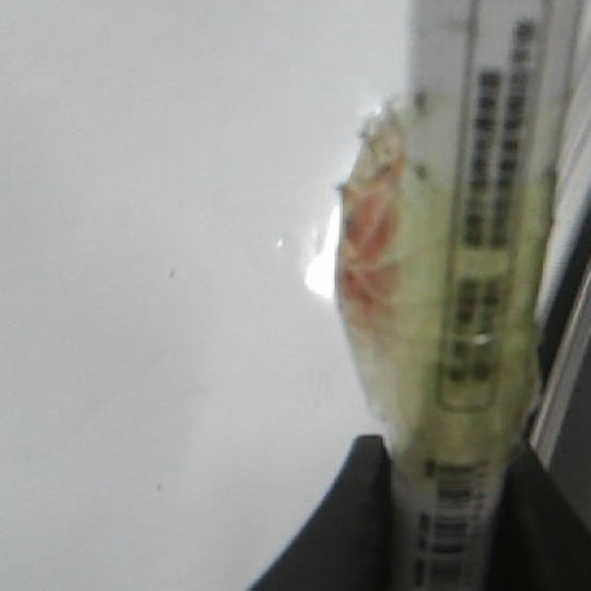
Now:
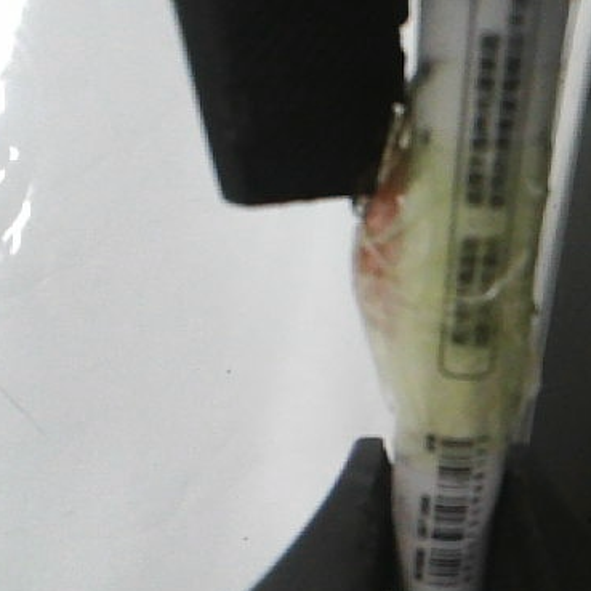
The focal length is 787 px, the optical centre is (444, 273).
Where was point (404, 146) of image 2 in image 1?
moved
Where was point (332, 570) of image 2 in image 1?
on the gripper
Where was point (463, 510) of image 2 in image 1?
moved
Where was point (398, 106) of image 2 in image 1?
moved
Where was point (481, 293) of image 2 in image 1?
moved
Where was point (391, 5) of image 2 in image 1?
moved
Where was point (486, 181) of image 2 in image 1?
moved
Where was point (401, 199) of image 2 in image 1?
moved
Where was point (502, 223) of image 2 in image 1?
moved
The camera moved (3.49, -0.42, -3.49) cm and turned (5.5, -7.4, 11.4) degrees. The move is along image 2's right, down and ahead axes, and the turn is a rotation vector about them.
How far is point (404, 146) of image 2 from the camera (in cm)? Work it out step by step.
Match in image 1: it moved, so can't triangulate
Estimated depth ≈ 6.9 cm
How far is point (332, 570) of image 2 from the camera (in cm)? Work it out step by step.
Match in image 1: it moves with the camera, so can't triangulate
Estimated depth ≈ 7.8 cm
